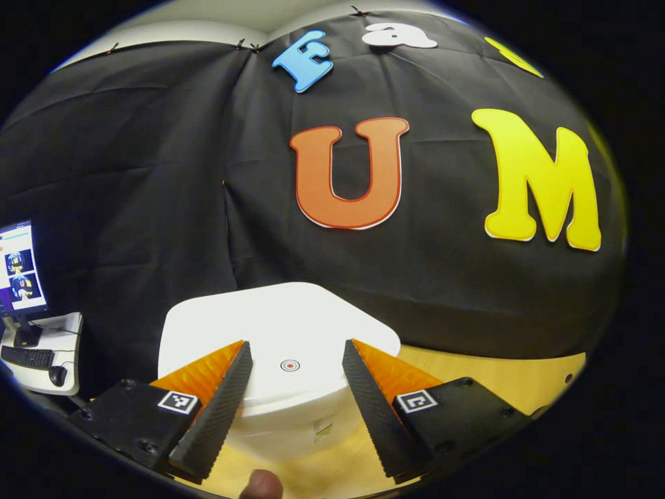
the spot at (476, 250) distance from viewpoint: 35.9 centimetres
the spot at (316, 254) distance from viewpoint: 55.1 centimetres
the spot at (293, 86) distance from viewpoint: 51.2 centimetres
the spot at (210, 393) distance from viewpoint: 6.8 centimetres
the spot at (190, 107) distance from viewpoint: 48.6 centimetres
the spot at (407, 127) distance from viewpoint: 39.2 centimetres
